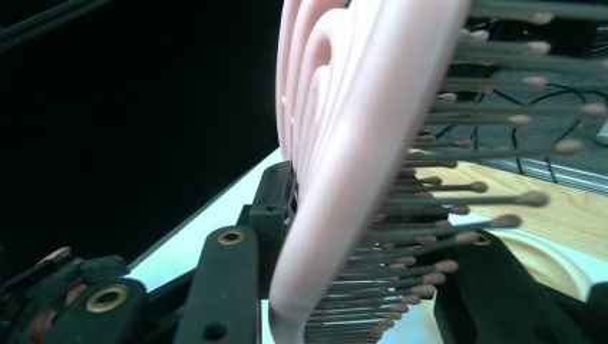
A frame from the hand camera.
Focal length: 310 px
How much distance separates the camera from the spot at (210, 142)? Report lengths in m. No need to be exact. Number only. 1.10
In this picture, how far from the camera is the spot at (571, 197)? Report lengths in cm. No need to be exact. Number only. 34
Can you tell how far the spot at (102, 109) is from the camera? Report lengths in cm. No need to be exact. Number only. 83
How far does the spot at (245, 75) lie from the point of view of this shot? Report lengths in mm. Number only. 1159
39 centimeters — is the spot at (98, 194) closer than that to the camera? nope
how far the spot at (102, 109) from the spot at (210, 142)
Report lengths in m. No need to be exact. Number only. 0.35
